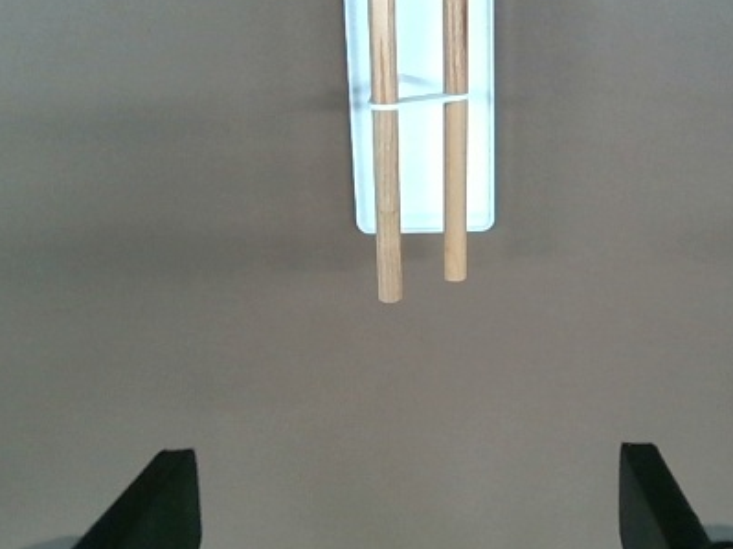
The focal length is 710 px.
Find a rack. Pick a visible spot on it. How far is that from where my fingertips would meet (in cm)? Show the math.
Where the fingertips would meet: pixel (412, 458), depth: about 16.4 cm
Rack: pixel (384, 72), depth: about 39.6 cm
Ahead = object depth - fingertip depth = 39.6 - 16.4 = 23.2 cm
Right of the fingertips: about -3.0 cm
Down from the fingertips: about -12.7 cm
Distance = sqrt(ahead^2 + right^2 + down^2) = sqrt(23.2^2 + (-3.0)^2 + (-12.7)^2) = 26.6 cm
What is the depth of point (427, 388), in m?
0.595
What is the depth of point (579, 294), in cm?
57.8
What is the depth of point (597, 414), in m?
0.608
